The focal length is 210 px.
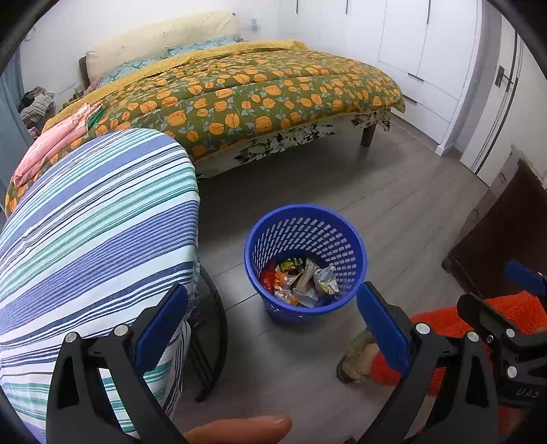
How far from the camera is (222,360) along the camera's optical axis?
1.606 feet

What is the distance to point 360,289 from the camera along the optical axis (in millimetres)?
106

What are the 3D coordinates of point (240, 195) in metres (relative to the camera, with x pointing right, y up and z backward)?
(-0.135, 0.138, -0.857)

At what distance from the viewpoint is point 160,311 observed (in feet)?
0.266

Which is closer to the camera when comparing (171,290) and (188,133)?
(171,290)

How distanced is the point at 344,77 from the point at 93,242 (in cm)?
93.6

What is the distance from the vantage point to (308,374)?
478 millimetres

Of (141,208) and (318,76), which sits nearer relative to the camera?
(141,208)

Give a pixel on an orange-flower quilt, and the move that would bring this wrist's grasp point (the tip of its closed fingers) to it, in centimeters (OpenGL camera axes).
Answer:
[259,92], offset (-4.0, 44.1, -39.5)

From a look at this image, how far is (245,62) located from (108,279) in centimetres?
96.0

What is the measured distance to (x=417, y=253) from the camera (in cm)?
70.1

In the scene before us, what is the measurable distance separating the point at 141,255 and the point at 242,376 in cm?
49.3

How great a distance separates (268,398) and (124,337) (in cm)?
56.9

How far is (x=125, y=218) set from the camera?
19.5 cm

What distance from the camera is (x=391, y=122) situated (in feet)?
4.771

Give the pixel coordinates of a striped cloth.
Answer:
(89, 232)

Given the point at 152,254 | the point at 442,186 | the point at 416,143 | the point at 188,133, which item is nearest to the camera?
the point at 152,254

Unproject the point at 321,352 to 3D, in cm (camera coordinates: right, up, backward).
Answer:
(13.8, -35.4, -51.4)

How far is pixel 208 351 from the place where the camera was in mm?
499

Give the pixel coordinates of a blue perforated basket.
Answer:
(328, 239)
